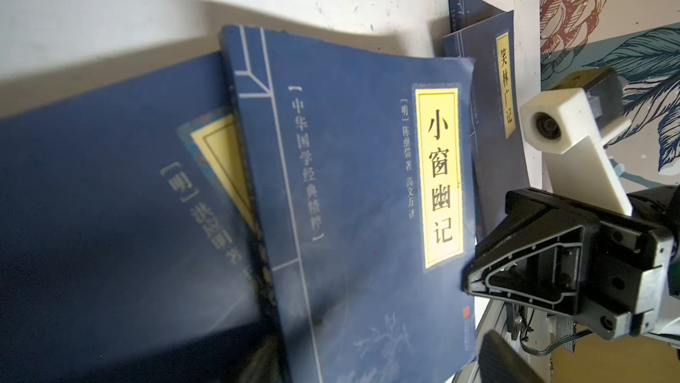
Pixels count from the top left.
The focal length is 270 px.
<question>which direction should the robot hand go, and how much, to face the yellow label located at (437, 131) straight on
(in centimeters)</question>
<answer>3 to the right / 5 up</answer>
<question>Estimate the distance between the fingertips and the book located at (353, 121). (in centimeters) Leave out the unit.</question>
<answer>8</answer>
<question>If the hand keeps moving straight where it points, how far until the fingertips are level with the yellow label located at (437, 131), in centimeters? Leave out the unit.</question>
<answer>8</answer>
